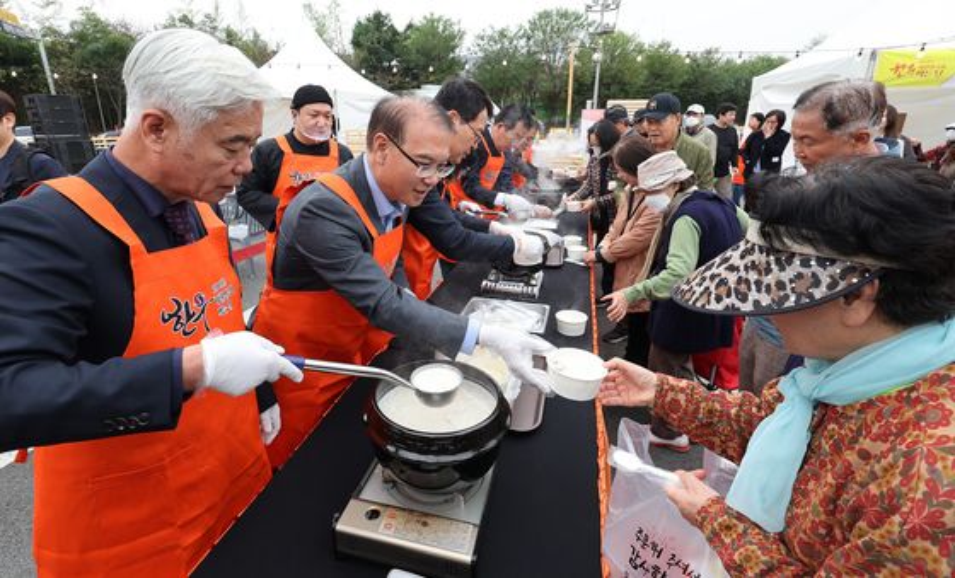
1. Now determine: the leopard print hat at pixel x=771, y=278 or the metal ladle at pixel x=384, y=375, which is farther from the camera?
a) the metal ladle b) the leopard print hat
a
2. Say how far the metal ladle at pixel x=384, y=375 is from the spot at pixel x=923, y=290.
a) 41.8 cm b) 83.0 cm c) 21.1 cm d) 164.7 cm
b
3. Is it the case that the spot at pixel x=923, y=290 lies farther from the camera than the white latex glove at pixel x=243, y=362?
a) Yes b) No
b
4. What's the camera's distance to the spot at pixel x=846, y=254?
a) 47.1 cm b) 77.8 cm
b
5. Along the viewing direction, how far away is the spot at pixel x=185, y=372?
a) 164.1 cm b) 91.6 cm
b
6. How far is the spot at pixel x=891, y=248 from where the picture was taken?
a) 75.1 cm b) 45.9 cm
a
